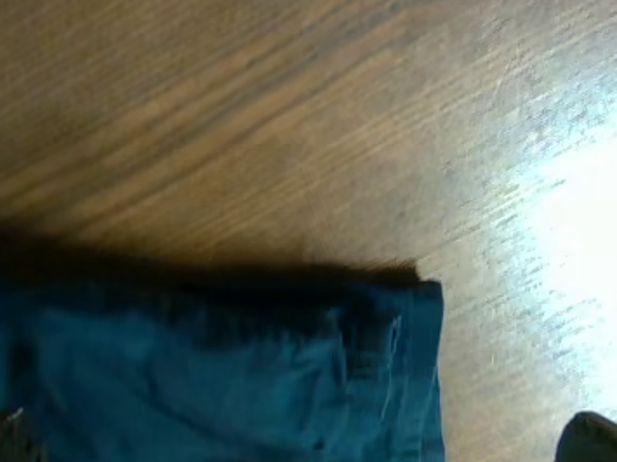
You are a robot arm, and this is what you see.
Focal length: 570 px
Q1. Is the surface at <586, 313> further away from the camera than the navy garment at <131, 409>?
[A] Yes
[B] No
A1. [A]

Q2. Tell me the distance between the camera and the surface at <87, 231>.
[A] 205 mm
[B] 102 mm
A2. [A]

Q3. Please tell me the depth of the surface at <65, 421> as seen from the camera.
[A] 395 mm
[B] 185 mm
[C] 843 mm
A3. [B]

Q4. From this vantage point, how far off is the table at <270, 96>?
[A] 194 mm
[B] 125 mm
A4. [A]

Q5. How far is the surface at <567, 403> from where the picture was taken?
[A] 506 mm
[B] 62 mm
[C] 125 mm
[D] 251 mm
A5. [D]

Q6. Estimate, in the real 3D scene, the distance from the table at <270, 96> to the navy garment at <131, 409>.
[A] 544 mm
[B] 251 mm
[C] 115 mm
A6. [C]

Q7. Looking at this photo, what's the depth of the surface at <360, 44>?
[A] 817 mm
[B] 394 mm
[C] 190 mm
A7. [C]

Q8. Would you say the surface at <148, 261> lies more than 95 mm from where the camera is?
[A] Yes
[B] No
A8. [A]

